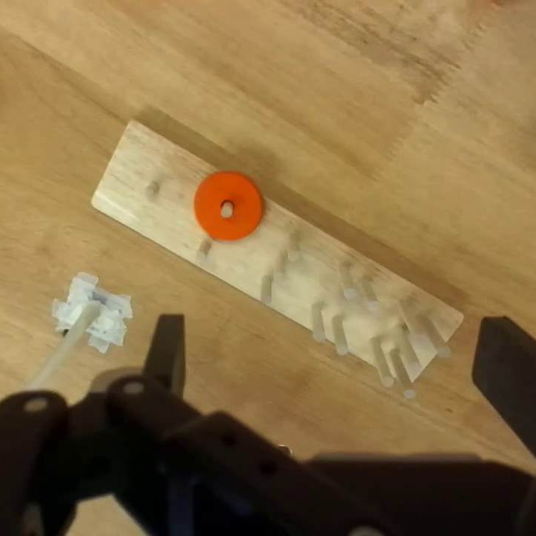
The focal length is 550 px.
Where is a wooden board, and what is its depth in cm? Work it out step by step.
Position in the image: (235, 263)
Opposite edges: (112, 156), (438, 356)
Apparent size = √((438 - 112)² + (356 - 156)²) = 382 px
Real size ≈ 21.6 cm
Depth = focal length · real size / apparent size = 550 · 21.6 / 382 = 31.1 cm
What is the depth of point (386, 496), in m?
0.087
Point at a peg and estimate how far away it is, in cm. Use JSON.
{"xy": [227, 210], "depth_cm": 28.5}
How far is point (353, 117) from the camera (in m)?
0.289
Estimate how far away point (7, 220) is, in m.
0.322
